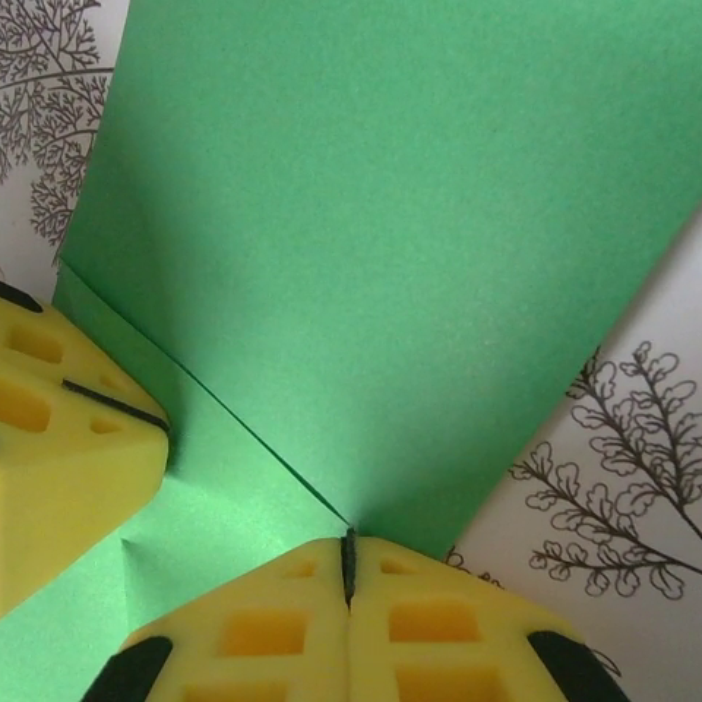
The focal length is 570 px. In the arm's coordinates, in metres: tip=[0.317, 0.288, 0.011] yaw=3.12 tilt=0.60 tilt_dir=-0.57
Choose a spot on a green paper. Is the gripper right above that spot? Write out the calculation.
Green paper: at (382, 215)
Going straight down, the gripper lands at: (354, 563)
Gap right in the picture ≈ 0.006 m
Gap up in the picture ≈ 0.056 m
Picture right, in the arm's axes = (cos(yaw), sin(yaw)) = (cos(3.12), sin(3.12)) = (-1.000, 0.022)
Picture up, in the arm's axes = (-sin(yaw), cos(yaw)) = (-0.022, -1.000)
Move = gap right · picture right + gap up · picture up = 0.006 · (-1.000, 0.022) + 0.056 · (-0.022, -1.000) = (-0.007, -0.056) m
Goal = tip + move = (0.317, 0.288) + (-0.007, -0.056) = (0.310, 0.232) m
Length of the move = √((-0.007)² + (-0.056)²) = 0.056 m
Lined up (within 0.02 m)? 0.056 ≥ 0.02, so no
